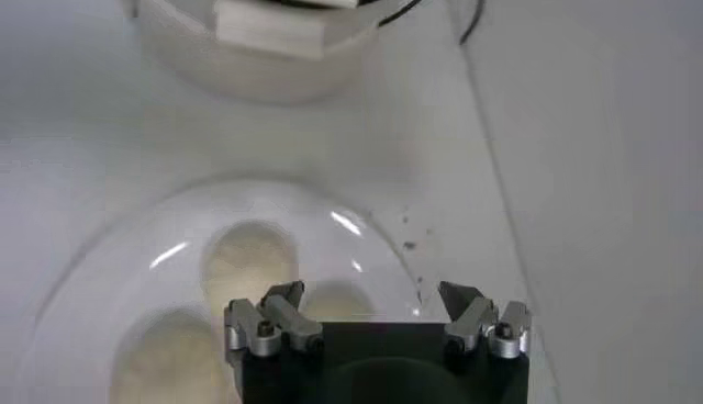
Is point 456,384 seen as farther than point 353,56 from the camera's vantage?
No

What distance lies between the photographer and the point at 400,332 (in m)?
0.16

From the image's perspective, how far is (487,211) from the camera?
428 millimetres

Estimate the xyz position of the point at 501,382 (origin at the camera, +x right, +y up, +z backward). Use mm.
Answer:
(54, -66, -132)

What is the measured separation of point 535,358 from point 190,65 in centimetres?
49.1

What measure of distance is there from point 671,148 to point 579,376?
0.862ft

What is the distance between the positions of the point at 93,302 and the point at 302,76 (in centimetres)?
29.5

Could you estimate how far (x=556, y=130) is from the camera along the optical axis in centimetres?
43.0

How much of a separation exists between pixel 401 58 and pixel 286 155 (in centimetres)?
19.7

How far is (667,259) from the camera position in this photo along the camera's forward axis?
0.32m

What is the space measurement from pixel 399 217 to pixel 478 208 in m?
0.10

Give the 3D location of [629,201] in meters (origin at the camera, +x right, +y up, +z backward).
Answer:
(0.267, 0.002, -0.347)

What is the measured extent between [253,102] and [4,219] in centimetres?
23.4

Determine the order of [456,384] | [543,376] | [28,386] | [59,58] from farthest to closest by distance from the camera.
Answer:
[543,376] > [59,58] > [28,386] > [456,384]

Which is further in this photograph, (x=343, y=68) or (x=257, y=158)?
(x=343, y=68)

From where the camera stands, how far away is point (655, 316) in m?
0.33

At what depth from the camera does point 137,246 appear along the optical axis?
1.034 feet

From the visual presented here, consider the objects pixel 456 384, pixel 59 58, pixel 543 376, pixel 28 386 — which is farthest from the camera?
pixel 543 376

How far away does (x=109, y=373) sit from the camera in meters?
0.29

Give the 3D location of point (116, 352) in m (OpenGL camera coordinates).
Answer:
(-0.196, -0.123, -0.293)

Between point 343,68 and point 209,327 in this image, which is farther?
point 343,68

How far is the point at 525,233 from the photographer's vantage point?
437mm

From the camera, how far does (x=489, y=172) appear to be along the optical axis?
1.453ft
